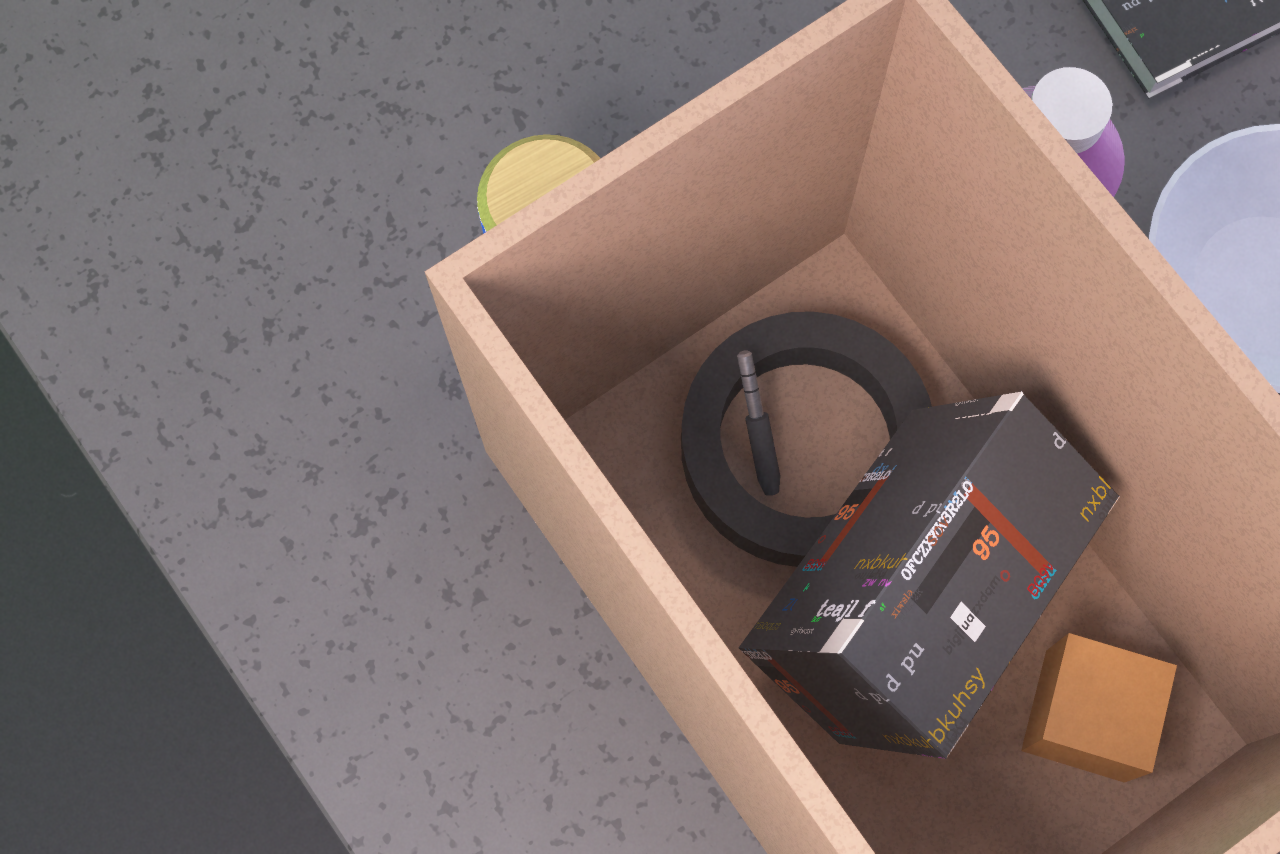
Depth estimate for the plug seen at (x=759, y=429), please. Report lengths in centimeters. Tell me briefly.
From the viewpoint of this photo, the plug seen at (x=759, y=429) is 77.0 centimeters away.

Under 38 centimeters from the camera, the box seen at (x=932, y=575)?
Nope

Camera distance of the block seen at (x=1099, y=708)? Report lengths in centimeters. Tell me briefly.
Measured from the camera, the block seen at (x=1099, y=708) is 71.8 centimeters away.

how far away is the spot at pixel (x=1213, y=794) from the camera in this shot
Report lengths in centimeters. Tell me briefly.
The spot at pixel (x=1213, y=794) lies at roughly 67.8 centimeters from the camera.

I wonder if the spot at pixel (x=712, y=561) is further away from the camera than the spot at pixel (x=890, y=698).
Yep

